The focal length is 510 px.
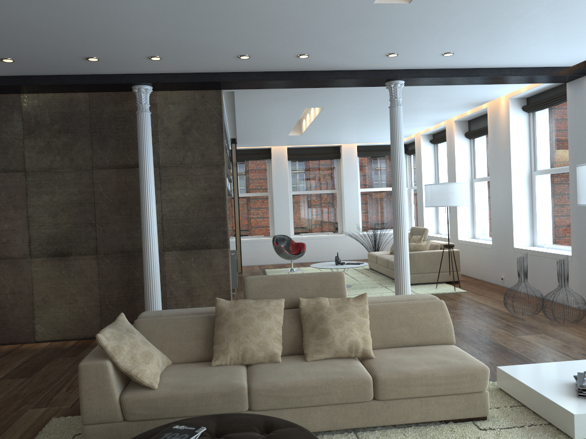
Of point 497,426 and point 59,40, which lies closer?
point 497,426

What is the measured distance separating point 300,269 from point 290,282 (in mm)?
7725

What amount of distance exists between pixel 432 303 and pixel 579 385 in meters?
1.09

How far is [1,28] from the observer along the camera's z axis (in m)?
4.08

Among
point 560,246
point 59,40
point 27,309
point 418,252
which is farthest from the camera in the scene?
point 418,252

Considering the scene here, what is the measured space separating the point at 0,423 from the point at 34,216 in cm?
285

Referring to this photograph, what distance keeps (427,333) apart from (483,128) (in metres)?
6.41

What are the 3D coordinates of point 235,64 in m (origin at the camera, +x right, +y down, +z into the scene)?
(-0.61, -1.64, 5.37)

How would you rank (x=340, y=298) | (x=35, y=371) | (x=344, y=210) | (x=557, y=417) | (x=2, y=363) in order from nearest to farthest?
(x=557, y=417) < (x=340, y=298) < (x=35, y=371) < (x=2, y=363) < (x=344, y=210)

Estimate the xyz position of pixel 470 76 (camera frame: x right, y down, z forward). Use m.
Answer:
(2.08, -1.68, 5.95)

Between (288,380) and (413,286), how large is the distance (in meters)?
5.86

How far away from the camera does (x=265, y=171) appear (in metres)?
13.3

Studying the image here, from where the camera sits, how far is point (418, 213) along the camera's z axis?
39.9ft

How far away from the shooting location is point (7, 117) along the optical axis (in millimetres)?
5843

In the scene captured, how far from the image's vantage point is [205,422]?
264 centimetres

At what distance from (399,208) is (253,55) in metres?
2.44

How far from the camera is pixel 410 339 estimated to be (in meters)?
3.75

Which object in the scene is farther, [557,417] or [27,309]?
[27,309]

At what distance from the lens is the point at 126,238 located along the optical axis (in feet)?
19.7

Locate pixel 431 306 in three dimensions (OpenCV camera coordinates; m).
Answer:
(1.06, 0.67, 3.89)

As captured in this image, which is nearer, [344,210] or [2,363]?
[2,363]

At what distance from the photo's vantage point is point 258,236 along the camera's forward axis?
13.2 m

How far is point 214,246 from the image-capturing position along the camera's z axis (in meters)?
6.11
